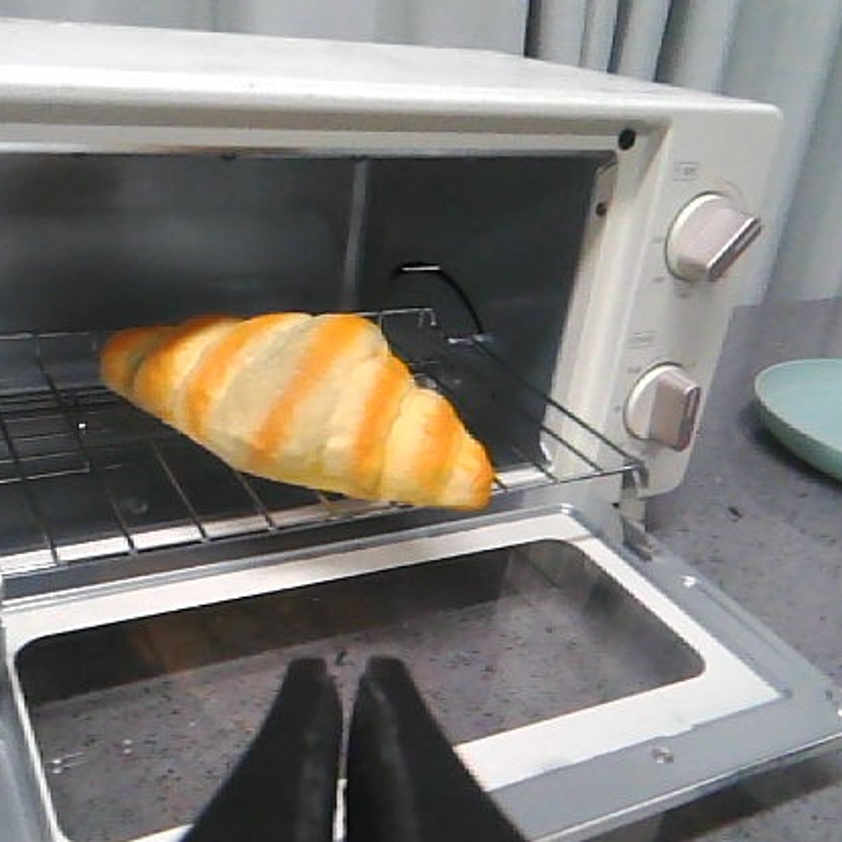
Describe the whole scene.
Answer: A white toaster oven with two knobs stands on a speckled grey counter with its door folded down, and a croissant-shaped bread rests on its wire rack. Two dark gripper fingers reach in from the bottom of the view. A pale green plate is partly visible on the right, and light grey curtain-like folds hang behind.
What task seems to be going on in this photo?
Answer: The gripper seems to be either putting food into a small appliance or taking it out.
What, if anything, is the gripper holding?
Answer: Nothing
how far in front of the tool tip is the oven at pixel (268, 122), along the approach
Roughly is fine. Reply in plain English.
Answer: The oven at pixel (268, 122) is 23 cm ahead.
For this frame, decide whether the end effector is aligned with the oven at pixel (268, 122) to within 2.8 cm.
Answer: no
